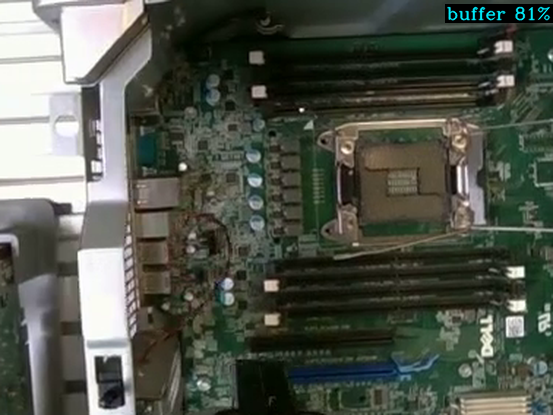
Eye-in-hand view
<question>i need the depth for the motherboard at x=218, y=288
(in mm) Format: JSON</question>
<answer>{"answer_mm": 351}</answer>
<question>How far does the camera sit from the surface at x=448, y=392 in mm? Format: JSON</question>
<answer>{"answer_mm": 367}</answer>
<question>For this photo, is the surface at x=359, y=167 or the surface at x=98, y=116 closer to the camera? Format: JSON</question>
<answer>{"answer": "surface at x=98, y=116"}</answer>
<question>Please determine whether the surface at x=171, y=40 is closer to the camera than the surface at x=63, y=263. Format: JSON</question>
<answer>{"answer": true}</answer>
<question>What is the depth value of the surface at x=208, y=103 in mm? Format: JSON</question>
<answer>{"answer_mm": 347}</answer>
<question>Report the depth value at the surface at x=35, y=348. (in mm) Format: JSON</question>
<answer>{"answer_mm": 357}</answer>
